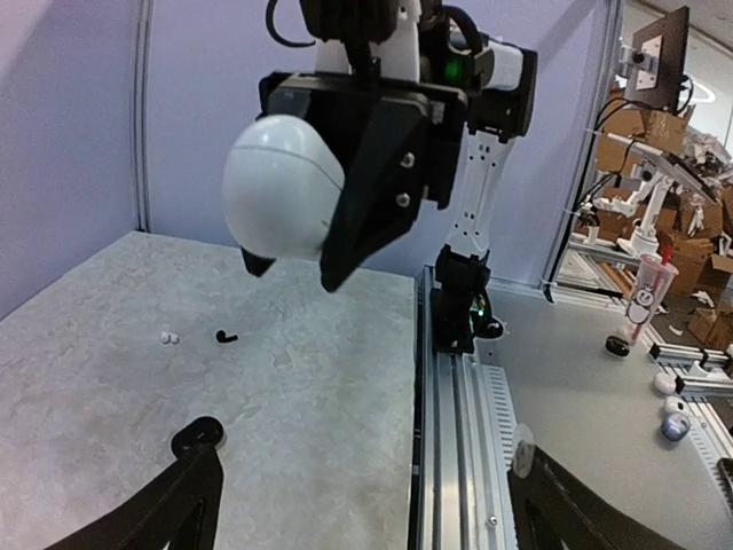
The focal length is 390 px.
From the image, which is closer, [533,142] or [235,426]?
[235,426]

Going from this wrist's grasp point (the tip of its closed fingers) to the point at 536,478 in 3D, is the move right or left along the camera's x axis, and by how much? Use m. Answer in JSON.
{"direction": "right", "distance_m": 0.043}

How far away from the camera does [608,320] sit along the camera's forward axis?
2.505 ft

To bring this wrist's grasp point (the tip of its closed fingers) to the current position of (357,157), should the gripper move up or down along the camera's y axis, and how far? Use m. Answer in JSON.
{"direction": "up", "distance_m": 0.093}

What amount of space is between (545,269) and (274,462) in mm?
723

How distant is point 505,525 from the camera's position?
33.3cm

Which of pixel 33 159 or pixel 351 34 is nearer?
pixel 351 34

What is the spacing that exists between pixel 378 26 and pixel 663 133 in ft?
13.66

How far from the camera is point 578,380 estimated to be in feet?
1.85

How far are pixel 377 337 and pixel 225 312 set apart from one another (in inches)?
10.11

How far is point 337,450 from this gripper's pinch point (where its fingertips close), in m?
0.35

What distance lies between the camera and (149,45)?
2.393 feet

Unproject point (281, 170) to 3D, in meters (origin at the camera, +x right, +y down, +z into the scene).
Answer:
(-0.019, -0.023, 0.089)

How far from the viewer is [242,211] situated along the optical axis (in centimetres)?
9.0

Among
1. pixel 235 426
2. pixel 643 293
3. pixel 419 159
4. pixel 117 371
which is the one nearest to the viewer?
pixel 419 159

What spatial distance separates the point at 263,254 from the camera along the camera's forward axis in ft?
0.34

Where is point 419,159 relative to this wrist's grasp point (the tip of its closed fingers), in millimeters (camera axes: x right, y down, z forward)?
(23, -99, 67)

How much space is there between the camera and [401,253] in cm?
87.2

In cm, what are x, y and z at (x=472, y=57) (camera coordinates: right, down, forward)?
(7.7, -15.0, 24.2)

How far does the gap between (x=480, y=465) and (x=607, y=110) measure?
71.6cm

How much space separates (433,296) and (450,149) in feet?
1.92

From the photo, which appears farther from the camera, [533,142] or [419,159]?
[533,142]

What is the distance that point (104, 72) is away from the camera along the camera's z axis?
646 mm

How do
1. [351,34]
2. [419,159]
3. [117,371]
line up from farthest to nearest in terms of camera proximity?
[117,371] → [419,159] → [351,34]

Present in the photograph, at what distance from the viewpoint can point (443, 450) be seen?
425 mm

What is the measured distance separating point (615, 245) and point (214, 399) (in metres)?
1.36

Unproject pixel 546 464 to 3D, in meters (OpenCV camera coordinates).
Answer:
(0.044, 0.047, 0.079)
